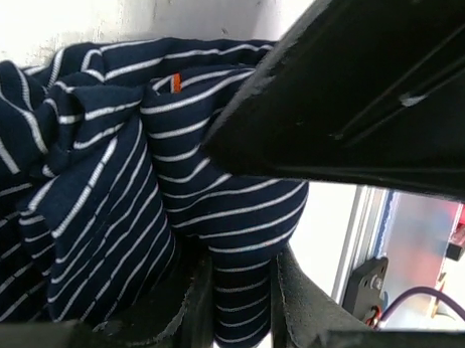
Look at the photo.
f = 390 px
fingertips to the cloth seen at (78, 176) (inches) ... 3.0
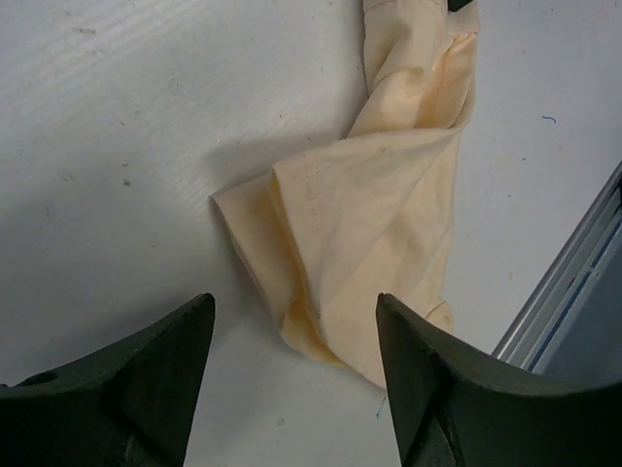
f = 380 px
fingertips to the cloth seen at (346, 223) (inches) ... 1.6
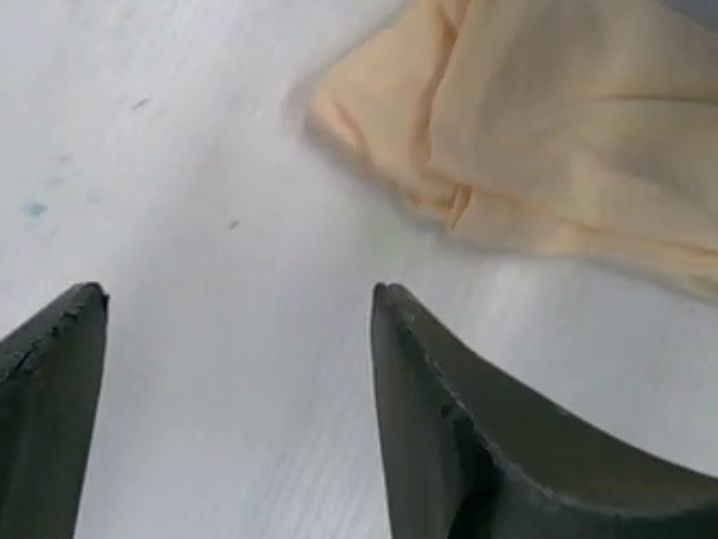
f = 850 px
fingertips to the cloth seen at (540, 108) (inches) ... 6.9
